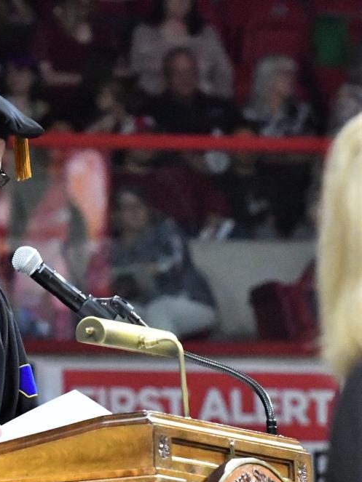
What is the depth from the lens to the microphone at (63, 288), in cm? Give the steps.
Opposite edges: (19, 247), (109, 319)
Real size parallel to the image plane ≈ 25.4 cm
Size in pixels = √((109 − 19)² + (319 − 247)²) = 115 px
Focal length ≈ 3000 px
Depth = focal length × real size ÷ size in pixels = 3000 × 25.4 ÷ 115 = 662.6 cm
